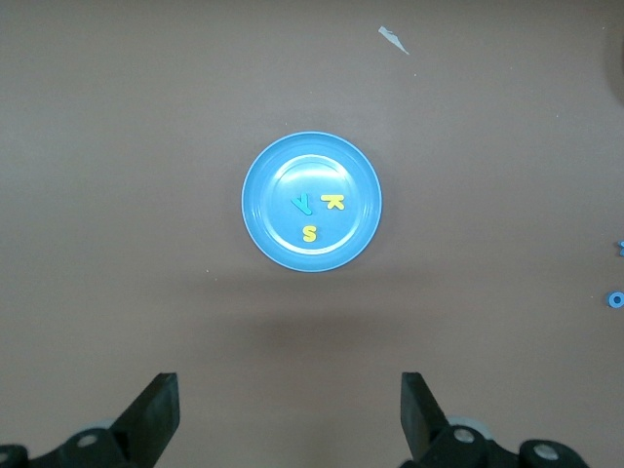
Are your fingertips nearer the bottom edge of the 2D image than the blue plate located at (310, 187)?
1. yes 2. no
1
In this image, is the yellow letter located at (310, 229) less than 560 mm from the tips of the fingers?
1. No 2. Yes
2
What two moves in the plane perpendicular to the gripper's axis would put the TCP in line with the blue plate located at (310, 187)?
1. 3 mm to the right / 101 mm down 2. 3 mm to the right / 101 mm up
2
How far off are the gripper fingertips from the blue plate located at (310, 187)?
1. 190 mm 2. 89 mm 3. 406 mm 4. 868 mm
3
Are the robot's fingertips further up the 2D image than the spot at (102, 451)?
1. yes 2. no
1
